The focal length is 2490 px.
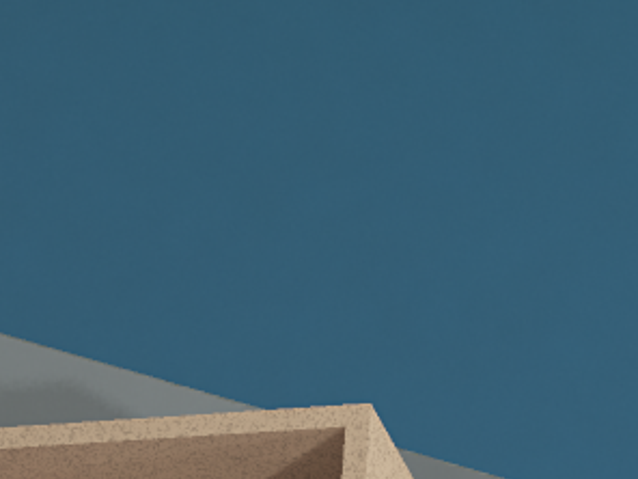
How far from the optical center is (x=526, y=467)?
7.273 ft

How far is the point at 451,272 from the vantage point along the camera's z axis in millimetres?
2341

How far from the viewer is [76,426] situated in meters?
1.036

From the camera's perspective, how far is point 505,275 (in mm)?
2324

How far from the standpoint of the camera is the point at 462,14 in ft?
8.171
